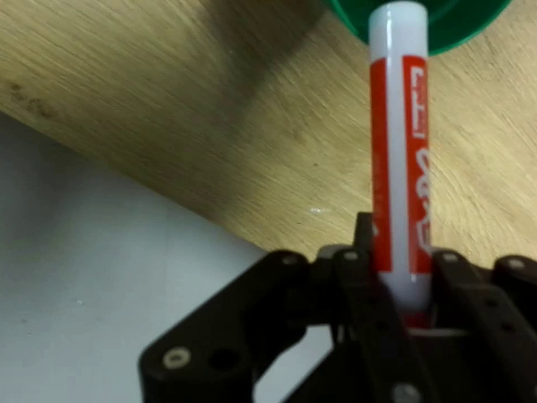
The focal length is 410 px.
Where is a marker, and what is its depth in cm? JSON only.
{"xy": [399, 18], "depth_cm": 13.2}
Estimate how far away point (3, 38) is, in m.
0.20
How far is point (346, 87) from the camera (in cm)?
25.8
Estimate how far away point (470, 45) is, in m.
0.26
